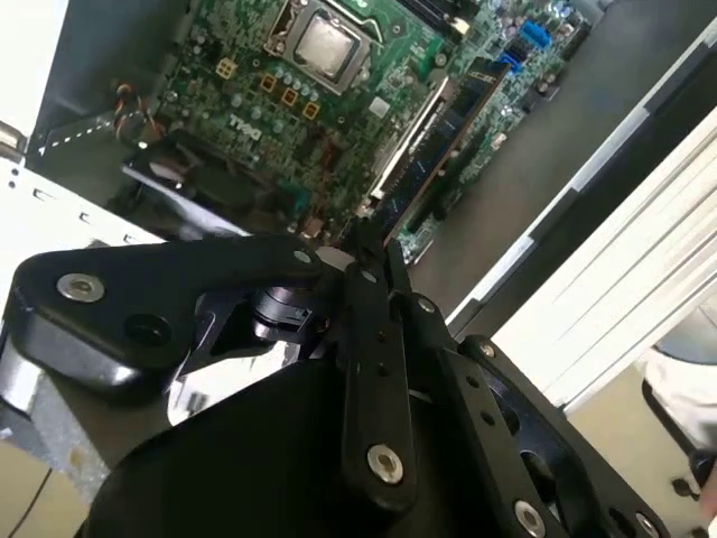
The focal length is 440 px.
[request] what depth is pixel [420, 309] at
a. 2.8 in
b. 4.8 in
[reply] b. 4.8 in
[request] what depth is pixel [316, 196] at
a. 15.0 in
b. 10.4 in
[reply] a. 15.0 in
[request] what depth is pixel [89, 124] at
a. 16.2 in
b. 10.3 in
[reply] b. 10.3 in
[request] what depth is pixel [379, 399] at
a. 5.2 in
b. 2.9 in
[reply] b. 2.9 in
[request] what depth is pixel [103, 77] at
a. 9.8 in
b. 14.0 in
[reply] a. 9.8 in
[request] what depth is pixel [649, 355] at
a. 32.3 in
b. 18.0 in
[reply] a. 32.3 in
